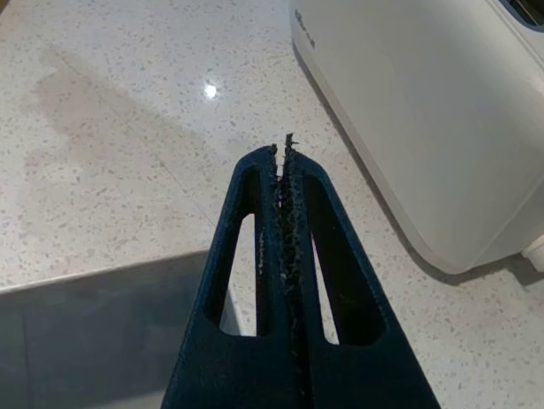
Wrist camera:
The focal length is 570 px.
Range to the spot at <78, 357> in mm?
1137 millimeters
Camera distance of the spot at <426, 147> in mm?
307 millimeters
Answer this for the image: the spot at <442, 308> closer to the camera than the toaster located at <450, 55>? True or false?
False
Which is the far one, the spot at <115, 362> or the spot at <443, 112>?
The spot at <115, 362>
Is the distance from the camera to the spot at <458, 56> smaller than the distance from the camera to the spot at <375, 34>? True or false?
True
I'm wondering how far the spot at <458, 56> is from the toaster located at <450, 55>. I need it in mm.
5 millimeters
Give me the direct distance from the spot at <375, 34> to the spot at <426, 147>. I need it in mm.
68 millimeters
